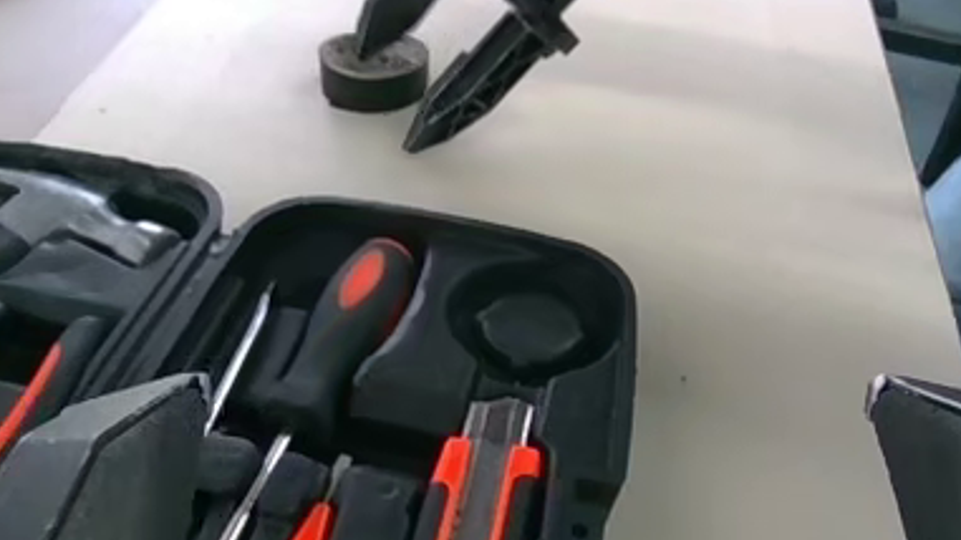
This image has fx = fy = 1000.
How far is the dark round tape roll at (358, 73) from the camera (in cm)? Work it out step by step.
Real size ≈ 5.0 cm
Edges: (321, 73), (427, 73)
Size in the image = 427 − 321 = 106 px
Distance = focal length × real size / size in the image = 1000 × 5.0 / 106 = 47.2 cm
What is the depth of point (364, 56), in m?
0.473
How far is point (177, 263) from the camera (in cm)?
33.3
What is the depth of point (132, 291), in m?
0.324
